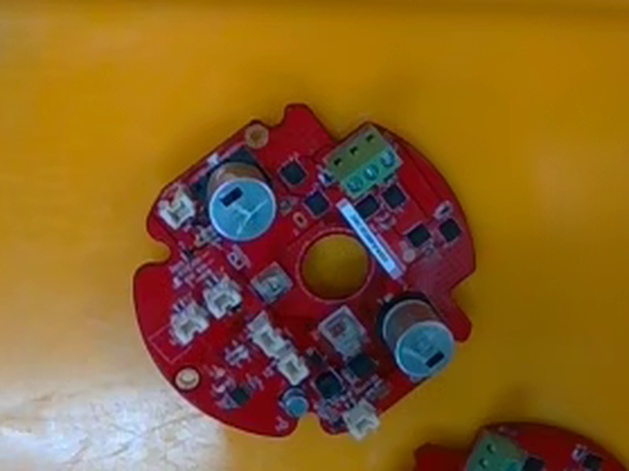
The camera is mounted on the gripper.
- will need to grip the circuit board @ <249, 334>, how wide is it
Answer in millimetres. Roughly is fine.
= 90
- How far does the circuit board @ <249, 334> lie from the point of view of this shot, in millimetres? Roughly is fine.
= 236
